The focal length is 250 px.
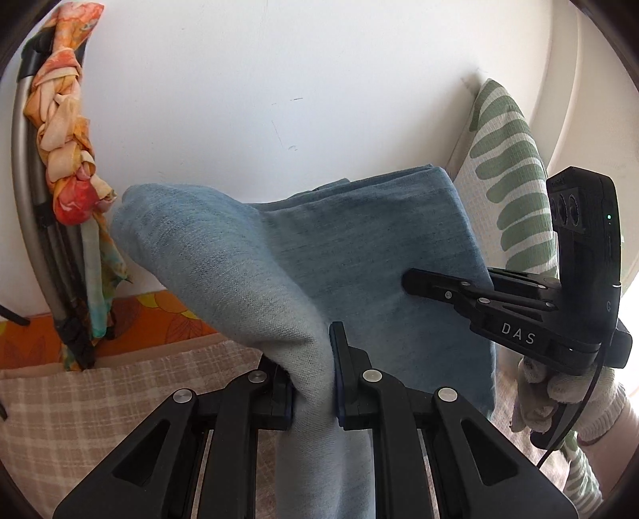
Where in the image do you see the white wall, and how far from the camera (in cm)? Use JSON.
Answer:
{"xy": [280, 80], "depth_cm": 17.9}

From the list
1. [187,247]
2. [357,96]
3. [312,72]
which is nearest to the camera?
[187,247]

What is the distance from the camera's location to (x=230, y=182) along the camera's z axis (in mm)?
227

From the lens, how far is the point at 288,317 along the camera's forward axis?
81 millimetres

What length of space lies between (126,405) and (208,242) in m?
0.209

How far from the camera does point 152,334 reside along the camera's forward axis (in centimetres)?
22.3

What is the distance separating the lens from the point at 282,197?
0.894ft

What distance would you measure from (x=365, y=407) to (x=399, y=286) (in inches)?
4.59

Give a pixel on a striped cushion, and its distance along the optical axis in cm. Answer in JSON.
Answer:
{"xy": [507, 168], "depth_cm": 29.3}

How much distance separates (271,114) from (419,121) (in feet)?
0.736

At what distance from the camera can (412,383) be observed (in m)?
0.156

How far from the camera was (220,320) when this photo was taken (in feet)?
0.265

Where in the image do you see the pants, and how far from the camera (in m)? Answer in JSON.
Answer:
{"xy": [360, 256], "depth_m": 0.171}

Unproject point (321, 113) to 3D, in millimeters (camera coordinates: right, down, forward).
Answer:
(6, -159, 225)

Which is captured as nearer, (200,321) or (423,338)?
(423,338)

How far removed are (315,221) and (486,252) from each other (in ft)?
1.100

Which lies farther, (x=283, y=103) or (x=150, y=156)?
(x=283, y=103)

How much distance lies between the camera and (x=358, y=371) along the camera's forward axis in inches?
3.11

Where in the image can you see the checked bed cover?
(80,403)

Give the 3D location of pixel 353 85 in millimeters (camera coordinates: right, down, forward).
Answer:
(41, -195, 215)

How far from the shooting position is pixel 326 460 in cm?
6.9
